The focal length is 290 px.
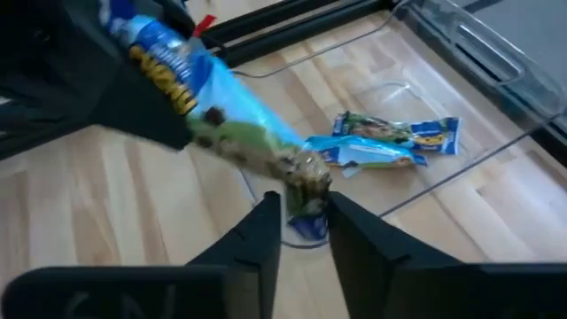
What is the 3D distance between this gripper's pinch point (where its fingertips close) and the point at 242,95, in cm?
5.1

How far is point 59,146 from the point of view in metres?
0.360

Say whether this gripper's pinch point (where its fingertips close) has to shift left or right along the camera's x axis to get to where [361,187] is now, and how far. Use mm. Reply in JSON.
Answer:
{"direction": "right", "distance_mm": 74}

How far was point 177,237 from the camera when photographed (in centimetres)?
29.3

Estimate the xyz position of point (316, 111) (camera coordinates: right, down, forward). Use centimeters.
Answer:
(4.3, -5.8, 35.6)

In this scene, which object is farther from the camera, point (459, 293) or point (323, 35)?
point (323, 35)

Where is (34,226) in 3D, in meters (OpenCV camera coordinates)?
(-0.268, 0.074, 0.309)

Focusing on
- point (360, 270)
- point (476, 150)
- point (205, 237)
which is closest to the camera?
point (360, 270)

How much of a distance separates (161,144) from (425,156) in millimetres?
285

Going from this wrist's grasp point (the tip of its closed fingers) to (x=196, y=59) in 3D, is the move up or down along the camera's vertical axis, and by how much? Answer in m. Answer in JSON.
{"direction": "up", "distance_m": 0.058}

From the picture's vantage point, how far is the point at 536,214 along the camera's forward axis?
279 millimetres

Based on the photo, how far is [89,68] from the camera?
0.108 metres

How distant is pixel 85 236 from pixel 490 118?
0.470 metres

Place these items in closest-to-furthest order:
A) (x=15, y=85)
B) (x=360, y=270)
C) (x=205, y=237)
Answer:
(x=360, y=270) → (x=15, y=85) → (x=205, y=237)

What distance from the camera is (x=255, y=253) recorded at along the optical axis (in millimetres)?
63

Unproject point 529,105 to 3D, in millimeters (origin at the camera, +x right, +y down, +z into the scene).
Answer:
(283, -60, 326)

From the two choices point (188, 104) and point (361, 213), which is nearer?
point (361, 213)

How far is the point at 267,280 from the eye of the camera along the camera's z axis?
0.239 ft

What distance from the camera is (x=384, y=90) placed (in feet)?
1.194

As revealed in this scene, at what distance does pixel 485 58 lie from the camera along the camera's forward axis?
365 millimetres

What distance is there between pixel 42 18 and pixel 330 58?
1.128 ft

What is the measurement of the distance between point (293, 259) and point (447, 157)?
0.200m

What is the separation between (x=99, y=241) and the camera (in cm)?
29.6

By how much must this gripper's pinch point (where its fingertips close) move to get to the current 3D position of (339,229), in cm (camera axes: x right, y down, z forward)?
(0.7, 0.3, -2.2)

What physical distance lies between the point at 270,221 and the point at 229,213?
22.9 cm

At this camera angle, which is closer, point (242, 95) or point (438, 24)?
point (242, 95)

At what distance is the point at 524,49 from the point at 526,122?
120mm
